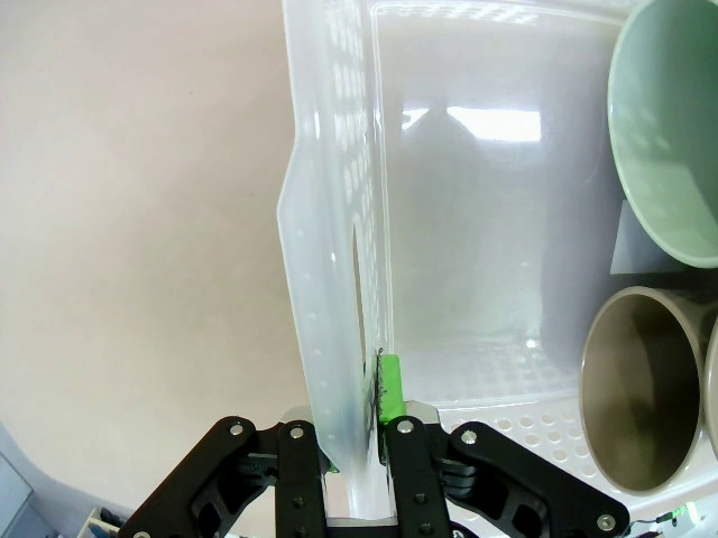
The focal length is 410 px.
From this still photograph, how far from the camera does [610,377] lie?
0.181 meters

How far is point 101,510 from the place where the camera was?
1.190 ft

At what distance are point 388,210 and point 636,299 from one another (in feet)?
0.421

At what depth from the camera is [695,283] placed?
0.574 feet

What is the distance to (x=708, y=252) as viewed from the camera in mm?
123

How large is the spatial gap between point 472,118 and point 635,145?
0.077 metres

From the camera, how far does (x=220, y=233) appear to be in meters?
0.182

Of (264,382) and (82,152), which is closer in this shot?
(82,152)

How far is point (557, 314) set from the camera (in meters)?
0.192

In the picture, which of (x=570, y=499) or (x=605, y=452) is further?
(x=605, y=452)

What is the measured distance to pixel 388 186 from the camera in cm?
17.0

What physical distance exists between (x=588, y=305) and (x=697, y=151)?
10.0cm

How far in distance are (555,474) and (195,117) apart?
0.185 meters

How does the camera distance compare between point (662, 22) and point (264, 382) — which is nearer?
point (662, 22)

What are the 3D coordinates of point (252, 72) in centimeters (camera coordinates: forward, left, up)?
(14.8, 4.3, 8.3)

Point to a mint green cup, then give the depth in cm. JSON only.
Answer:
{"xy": [673, 135], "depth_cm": 14.2}

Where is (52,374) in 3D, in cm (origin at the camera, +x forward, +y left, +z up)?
(25.2, 24.6, -8.1)

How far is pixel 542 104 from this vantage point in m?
0.155
